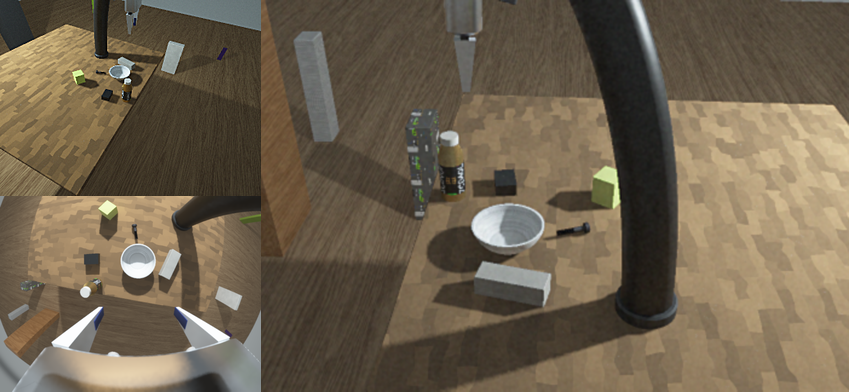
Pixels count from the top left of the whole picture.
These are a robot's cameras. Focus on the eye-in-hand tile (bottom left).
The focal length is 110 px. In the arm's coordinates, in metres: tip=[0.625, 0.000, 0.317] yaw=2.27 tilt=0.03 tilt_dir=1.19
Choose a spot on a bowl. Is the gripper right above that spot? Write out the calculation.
Bowl: at (137, 261)
Spot straight below the gripper: (133, 277)
Error right in the image ≈ 0.018 m
Error up in the image ≈ 0.055 m
Image right, in the arm's axes = (cos(yaw), sin(yaw)) = (cos(2.27), sin(2.27)) = (-0.644, 0.765)
Image up, in the arm's axes = (-sin(yaw), cos(yaw)) = (-0.765, -0.644)
Move = error right · image right + error up · image up = 0.018 · (-0.644, 0.765) + 0.055 · (-0.765, -0.644) = (-0.054, -0.022) m
Target = tip + move = (0.625, 0.000) + (-0.054, -0.022) = (0.571, -0.022) m
Length of the move = √((-0.054)² + (-0.022)²) = 0.058 m
Lined up (within 0.02 m)? 0.058 ≥ 0.02, so no
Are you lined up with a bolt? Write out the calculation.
Bolt: at (135, 230)
Spot straight below the gripper: (133, 277)
Error right in the image ≈ 0.007 m
Error up in the image ≈ 0.168 m
Image right, in the arm's axes = (cos(yaw), sin(yaw)) = (cos(2.27), sin(2.27)) = (-0.644, 0.765)
Image up, in the arm's axes = (-sin(yaw), cos(yaw)) = (-0.765, -0.644)
Move = error right · image right + error up · image up = 0.007 · (-0.644, 0.765) + 0.168 · (-0.765, -0.644) = (-0.133, -0.103) m
Target = tip + move = (0.625, 0.000) + (-0.133, -0.103) = (0.492, -0.103) m
Length of the move = √((-0.133)² + (-0.103)²) = 0.168 m
Lined up (within 0.02 m)? 0.168 ≥ 0.02, so no
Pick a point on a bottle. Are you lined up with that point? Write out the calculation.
Bottle: at (91, 287)
Spot straight below the gripper: (133, 277)
Error right in the image ≈ -0.125 m
Error up in the image ≈ -0.019 m
Image right, in the arm's axes = (cos(yaw), sin(yaw)) = (cos(2.27), sin(2.27)) = (-0.644, 0.765)
Image up, in the arm's axes = (-sin(yaw), cos(yaw)) = (-0.765, -0.644)
Move = error right · image right + error up · image up = -0.125 · (-0.644, 0.765) + (-0.019) · (-0.765, -0.644) = (0.095, -0.083) m
Target = tip + move = (0.625, 0.000) + (0.095, -0.083) = (0.720, -0.083) m
Length of the move = √(0.095² + (-0.083)²) = 0.126 m
Lined up (within 0.02 m)? 0.126 ≥ 0.02, so no
